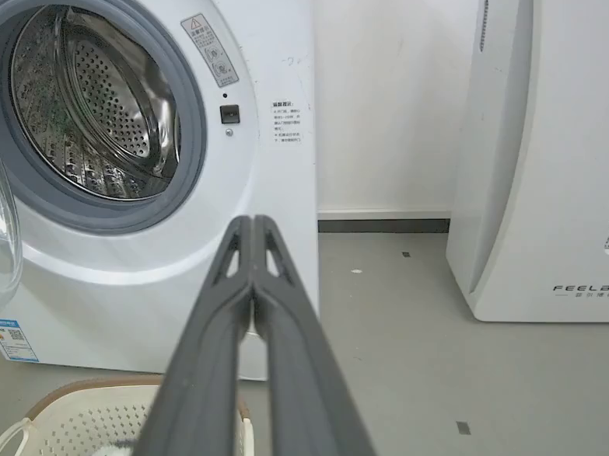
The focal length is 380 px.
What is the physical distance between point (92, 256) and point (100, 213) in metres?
0.072

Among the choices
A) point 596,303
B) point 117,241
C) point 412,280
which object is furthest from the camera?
point 412,280

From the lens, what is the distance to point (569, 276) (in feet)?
2.357

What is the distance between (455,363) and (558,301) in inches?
8.62

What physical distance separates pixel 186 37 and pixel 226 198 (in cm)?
20.0

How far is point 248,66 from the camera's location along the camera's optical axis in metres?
0.392

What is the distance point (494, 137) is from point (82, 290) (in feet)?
2.301

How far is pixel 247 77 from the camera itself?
411 millimetres

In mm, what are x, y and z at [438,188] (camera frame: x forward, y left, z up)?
(1013, -332, 102)

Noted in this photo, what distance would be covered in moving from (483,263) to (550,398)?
0.234m

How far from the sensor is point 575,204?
63.6 cm

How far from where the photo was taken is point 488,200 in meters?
0.699

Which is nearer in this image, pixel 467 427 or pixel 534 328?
pixel 467 427

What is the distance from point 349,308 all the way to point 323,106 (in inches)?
18.48

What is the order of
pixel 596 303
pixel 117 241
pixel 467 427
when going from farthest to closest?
pixel 596 303 → pixel 467 427 → pixel 117 241

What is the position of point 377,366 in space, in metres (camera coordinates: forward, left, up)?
(0.726, -0.128, -0.247)

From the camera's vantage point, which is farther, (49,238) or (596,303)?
(596,303)

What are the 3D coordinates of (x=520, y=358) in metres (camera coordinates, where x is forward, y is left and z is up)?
(0.735, -0.374, -0.227)

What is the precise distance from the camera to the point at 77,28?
0.717 meters

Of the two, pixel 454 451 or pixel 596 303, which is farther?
pixel 596 303

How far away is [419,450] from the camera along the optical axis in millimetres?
599

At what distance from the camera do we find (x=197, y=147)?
0.458 m

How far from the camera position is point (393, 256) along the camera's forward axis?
100.5 cm
